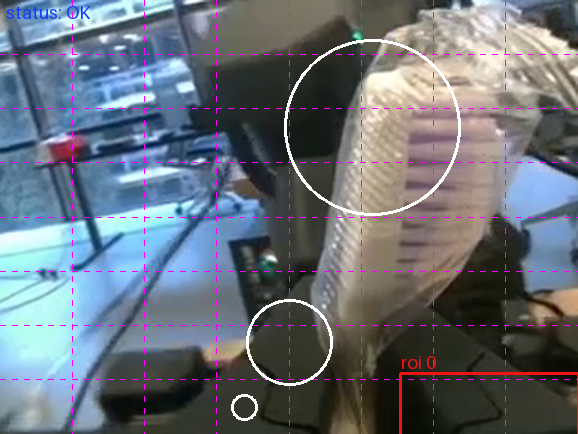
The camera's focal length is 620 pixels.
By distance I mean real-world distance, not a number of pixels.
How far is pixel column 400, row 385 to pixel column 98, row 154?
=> 444 cm.
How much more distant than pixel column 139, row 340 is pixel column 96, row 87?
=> 170 cm.
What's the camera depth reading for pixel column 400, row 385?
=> 7 cm.
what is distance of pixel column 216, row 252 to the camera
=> 404 cm.
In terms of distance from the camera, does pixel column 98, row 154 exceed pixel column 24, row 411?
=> Yes.
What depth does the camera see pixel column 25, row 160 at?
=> 488 cm.
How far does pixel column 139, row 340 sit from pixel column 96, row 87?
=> 243 cm.
